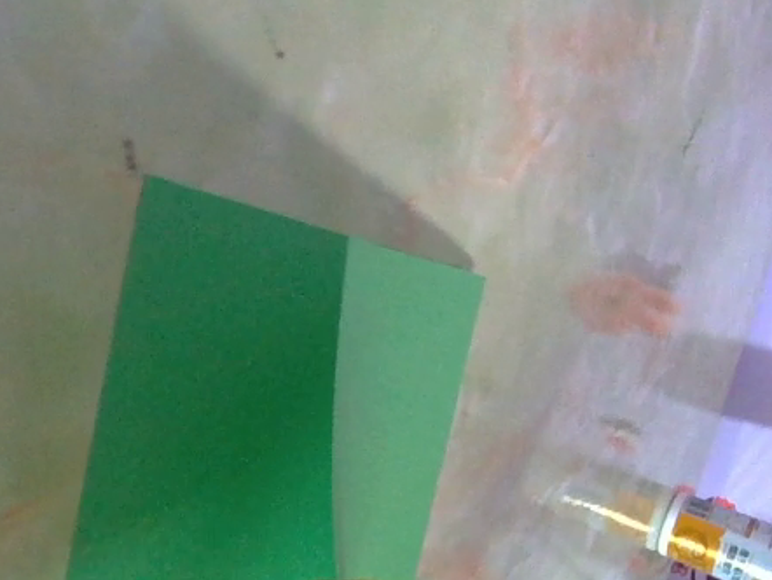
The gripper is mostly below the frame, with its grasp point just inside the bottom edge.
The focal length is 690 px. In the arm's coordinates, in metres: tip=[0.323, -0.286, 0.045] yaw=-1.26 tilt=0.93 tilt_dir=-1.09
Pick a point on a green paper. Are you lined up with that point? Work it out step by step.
Green paper: pixel (205, 507)
Going straight down, the gripper lands at: (194, 499)
Offset right in the picture ≈ 0.002 m
Offset up in the picture ≈ -0.003 m
Picture right, in the arm's axes = (cos(yaw), sin(yaw)) = (cos(-1.26), sin(-1.26)) = (0.306, -0.952)
Picture up, in the arm's axes = (-sin(yaw), cos(yaw)) = (0.952, 0.306)
Move = offset right * picture right + offset up * picture up = 0.002 * (0.306, -0.952) + (-0.003) * (0.952, 0.306) = (-0.002, -0.003) m
Goal = tip + move = (0.323, -0.286) + (-0.002, -0.003) = (0.321, -0.289) m
Length of the move = sqrt((-0.002)^2 + (-0.003)^2) = 0.004 m
Lined up (within 0.02 m)? 0.004 < 0.02, so yes
